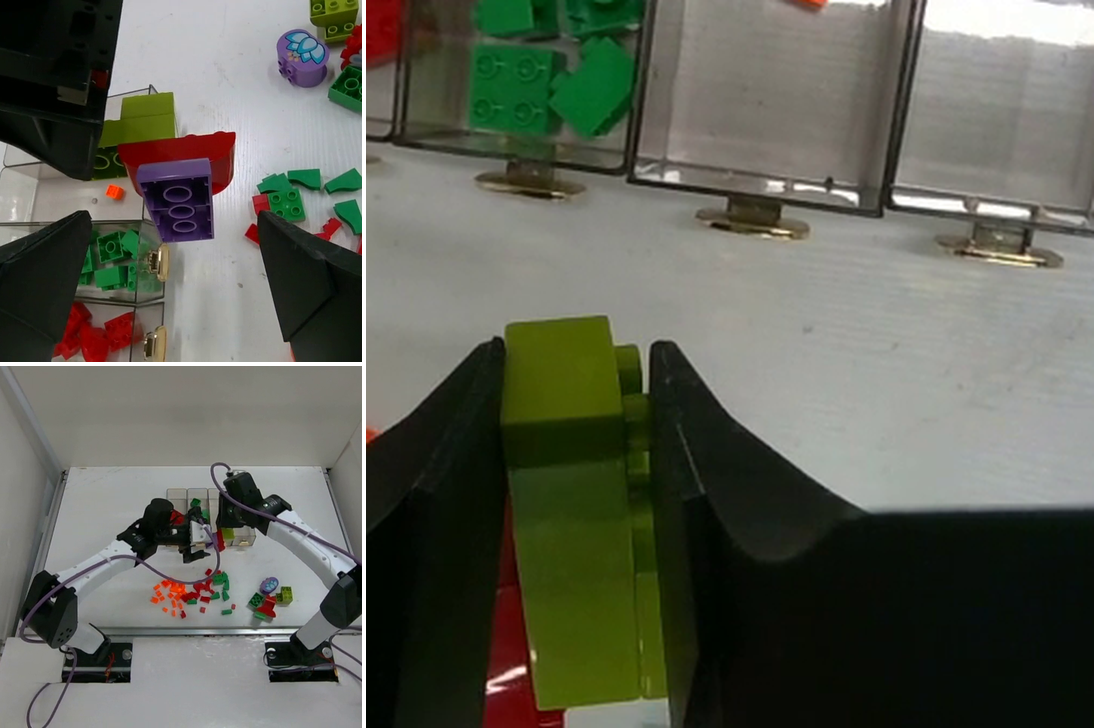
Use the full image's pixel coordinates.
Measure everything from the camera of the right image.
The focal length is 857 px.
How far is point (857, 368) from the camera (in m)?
0.33
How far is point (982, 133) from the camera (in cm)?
30.4
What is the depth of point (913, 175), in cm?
31.2
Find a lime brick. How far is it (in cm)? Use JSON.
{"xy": [565, 558], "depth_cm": 13.9}
